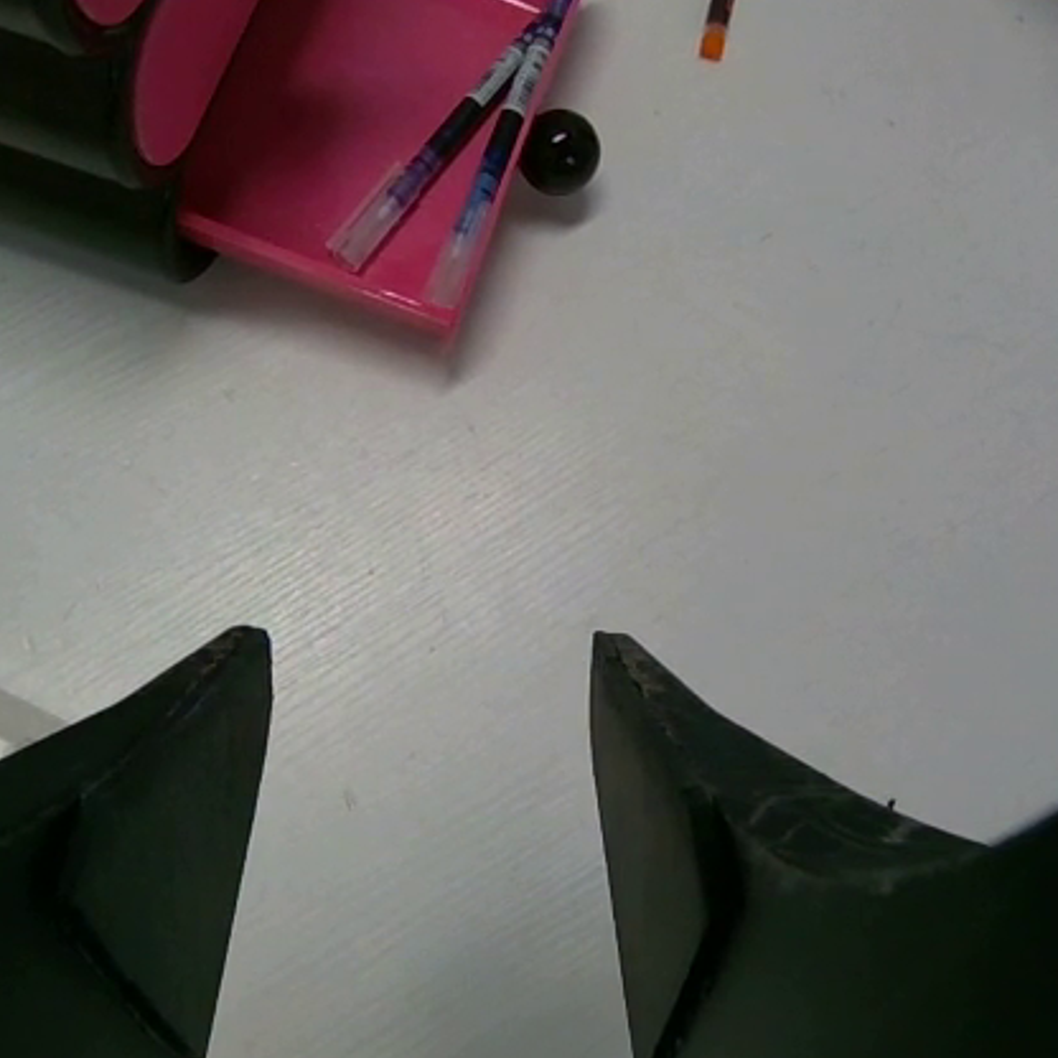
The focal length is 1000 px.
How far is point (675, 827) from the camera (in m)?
0.083
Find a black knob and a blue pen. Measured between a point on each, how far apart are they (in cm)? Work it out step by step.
Black knob: at (563, 143), depth ≈ 35.9 cm
Blue pen: at (456, 263), depth ≈ 36.5 cm
Difference in the image plane ≈ 5.7 cm
Depth difference = 36.5 − 35.9 = 0.6 cm
Distance = √(difference in the image plane² + depth difference²) = √(5.7² + 0.6²) = 5.7 cm
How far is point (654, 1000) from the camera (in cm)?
9.4
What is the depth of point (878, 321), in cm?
38.6
